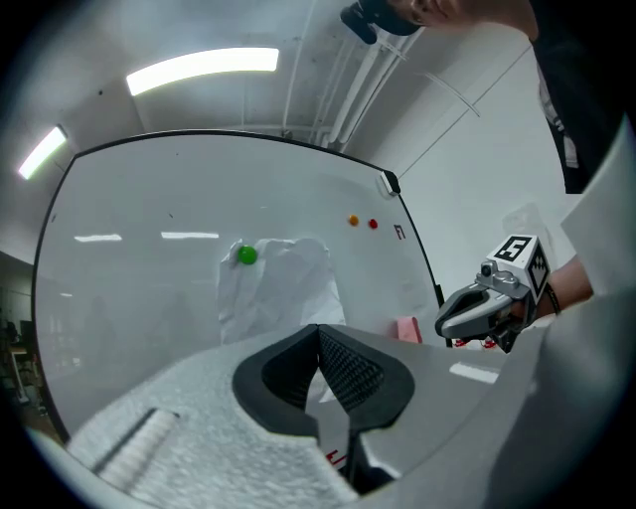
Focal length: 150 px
Pixel <212, 329> sits one hundred eighty-seven millimetres from the camera.
Pixel <318, 173> sits four hundred fifteen millimetres from the camera.
Pixel <187, 176> sits two hundred thirty-seven millimetres from the camera.
